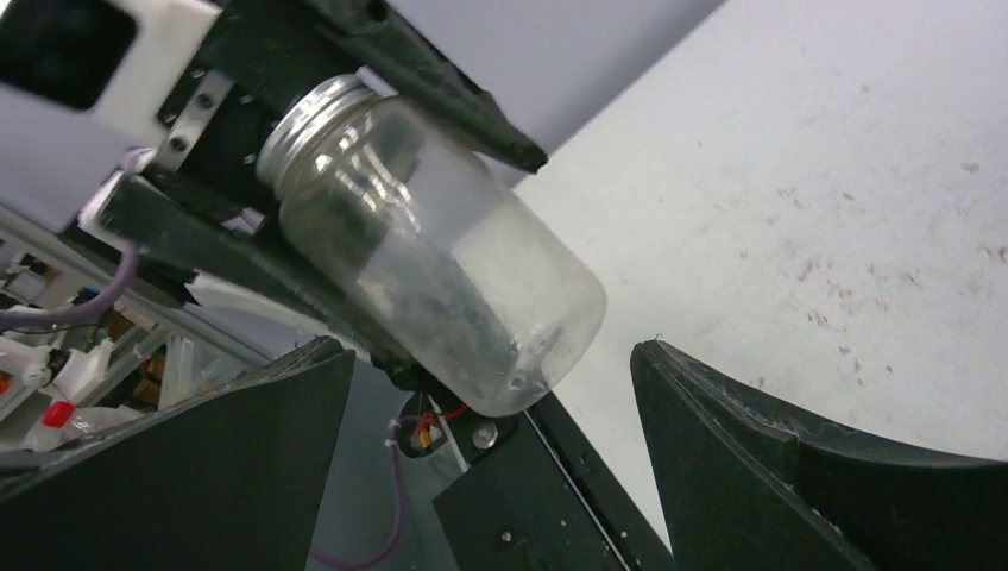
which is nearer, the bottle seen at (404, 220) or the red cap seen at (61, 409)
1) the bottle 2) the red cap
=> 1)
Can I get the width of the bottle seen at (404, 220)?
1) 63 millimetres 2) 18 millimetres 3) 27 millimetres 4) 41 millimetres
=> 1)
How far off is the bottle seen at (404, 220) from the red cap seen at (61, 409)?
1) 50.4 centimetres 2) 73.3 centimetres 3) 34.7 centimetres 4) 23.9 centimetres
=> 2)
